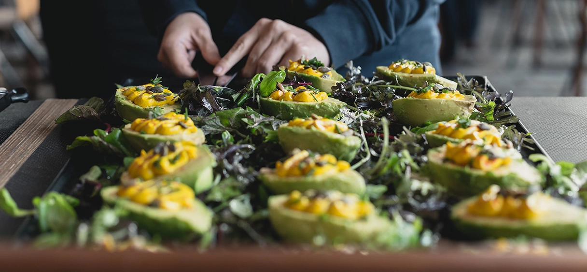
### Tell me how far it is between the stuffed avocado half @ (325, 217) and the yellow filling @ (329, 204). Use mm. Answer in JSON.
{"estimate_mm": 16}

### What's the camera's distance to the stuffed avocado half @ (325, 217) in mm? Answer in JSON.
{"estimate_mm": 618}

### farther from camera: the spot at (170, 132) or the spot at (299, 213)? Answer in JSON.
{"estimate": "spot at (170, 132)"}

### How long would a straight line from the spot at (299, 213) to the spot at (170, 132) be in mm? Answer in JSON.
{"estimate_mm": 208}

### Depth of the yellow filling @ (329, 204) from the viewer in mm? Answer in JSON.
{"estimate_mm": 630}

